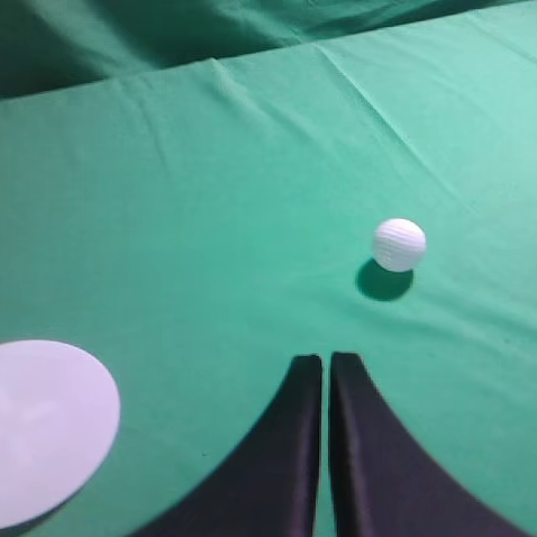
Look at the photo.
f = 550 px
[request] Should a centred tool travel towards or away from the right side of the frame to grab the ball?
[reply] Towards
[request] If the camera had to face away from the green table cloth at [173, 221], which way would it rotate, right or left?
[reply] Right
[request] If the ball gets towed away from the middle of the image, which side goes first, left or right?
[reply] Right
